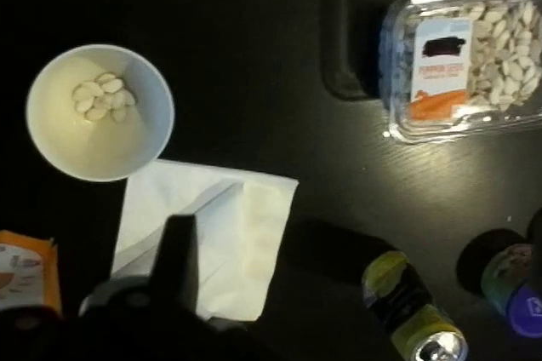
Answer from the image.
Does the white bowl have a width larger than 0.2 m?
no
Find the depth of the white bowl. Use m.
0.548 m
